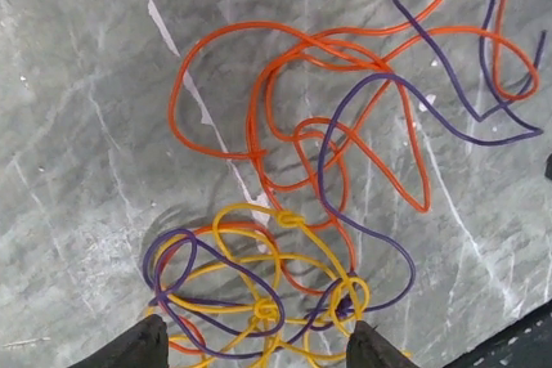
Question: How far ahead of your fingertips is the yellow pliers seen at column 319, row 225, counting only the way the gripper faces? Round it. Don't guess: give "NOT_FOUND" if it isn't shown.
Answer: NOT_FOUND

